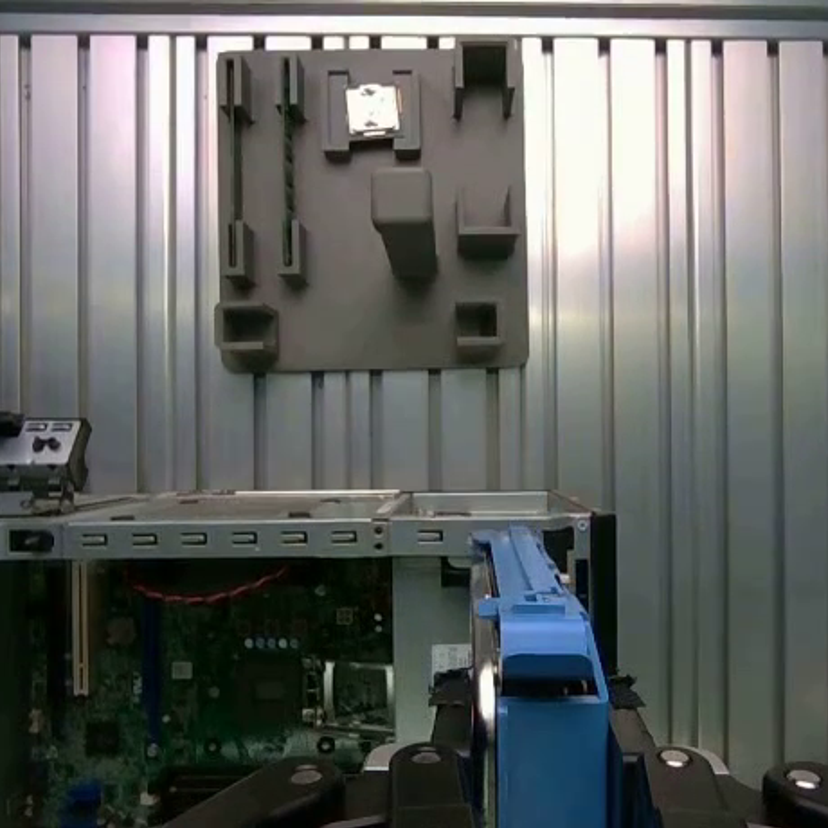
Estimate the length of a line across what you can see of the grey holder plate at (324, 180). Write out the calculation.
Physical size ~ 21.5 cm
Edges: (365, 51), (373, 370)
Size in pixels = sqrt((373 - 365)**2 + (370 - 51)**2) = 319 px
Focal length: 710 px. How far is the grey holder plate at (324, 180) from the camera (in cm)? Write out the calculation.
Distance from the camera = focal length * physical size / size in pixels = 710 * 21.5 / 319 = 47.9 cm
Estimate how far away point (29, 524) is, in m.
0.311
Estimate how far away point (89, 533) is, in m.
0.311
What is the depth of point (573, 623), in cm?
14.1
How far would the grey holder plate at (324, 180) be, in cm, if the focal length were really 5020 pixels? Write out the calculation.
Distance from the camera = focal length * physical size / size in pixels = 5020 * 21.5 / 319 = 338.3 cm
